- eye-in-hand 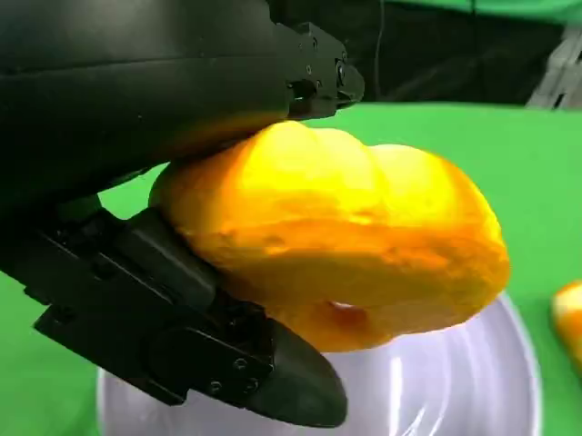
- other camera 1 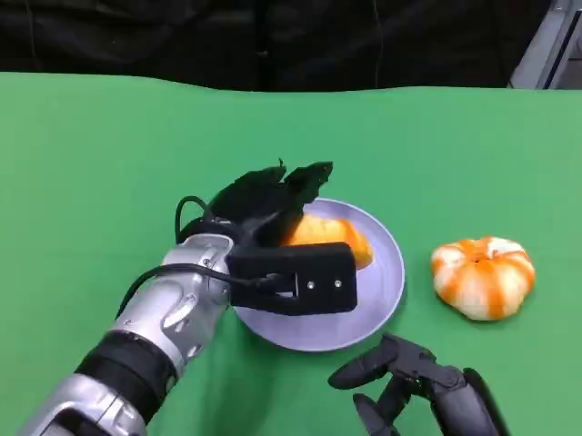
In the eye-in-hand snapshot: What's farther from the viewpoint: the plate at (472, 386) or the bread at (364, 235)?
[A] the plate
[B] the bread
[A] the plate
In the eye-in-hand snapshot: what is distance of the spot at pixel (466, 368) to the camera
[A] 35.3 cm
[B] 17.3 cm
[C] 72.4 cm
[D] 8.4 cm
[B] 17.3 cm
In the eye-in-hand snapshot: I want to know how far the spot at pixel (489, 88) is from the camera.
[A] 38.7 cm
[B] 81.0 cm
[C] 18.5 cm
[B] 81.0 cm
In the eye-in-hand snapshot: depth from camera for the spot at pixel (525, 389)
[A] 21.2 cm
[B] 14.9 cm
[B] 14.9 cm
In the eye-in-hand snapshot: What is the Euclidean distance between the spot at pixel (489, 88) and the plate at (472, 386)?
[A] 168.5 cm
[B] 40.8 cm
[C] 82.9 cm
[C] 82.9 cm
